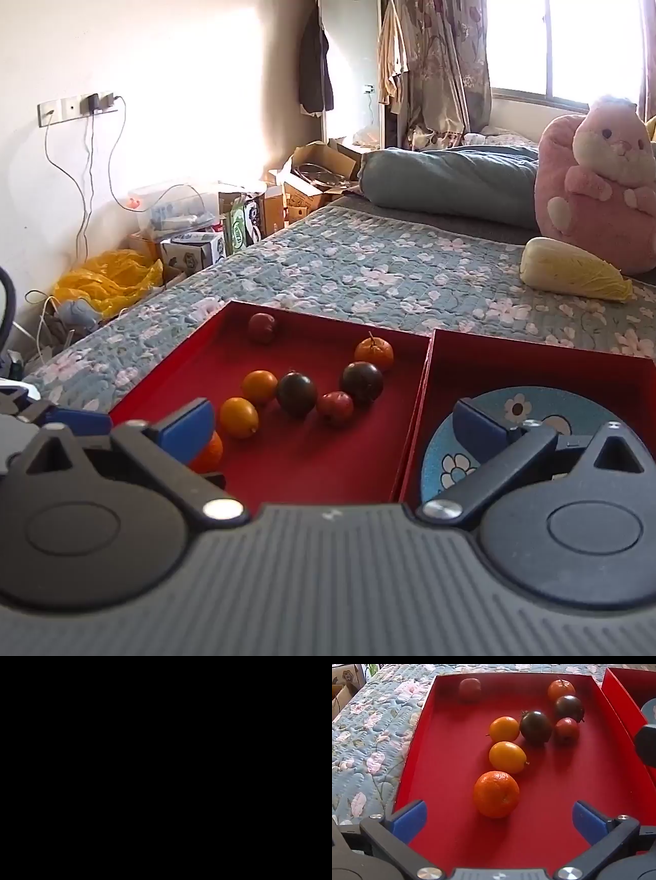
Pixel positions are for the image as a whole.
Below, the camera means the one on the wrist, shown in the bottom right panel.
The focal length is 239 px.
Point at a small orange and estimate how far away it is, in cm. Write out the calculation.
Location: (496, 795)
Edge pixels: (496, 771), (496, 818)
Size in the image = 818 - 771 = 47 px
Real size: about 4.2 cm
Distance from the camera = focal length * real size / size in the image = 239 * 4.2 / 47 = 21.4 cm
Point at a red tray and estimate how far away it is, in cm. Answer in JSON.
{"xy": [443, 726], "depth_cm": 30.1}
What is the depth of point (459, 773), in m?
0.248
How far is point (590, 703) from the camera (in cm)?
33.6
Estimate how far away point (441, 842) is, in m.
0.193
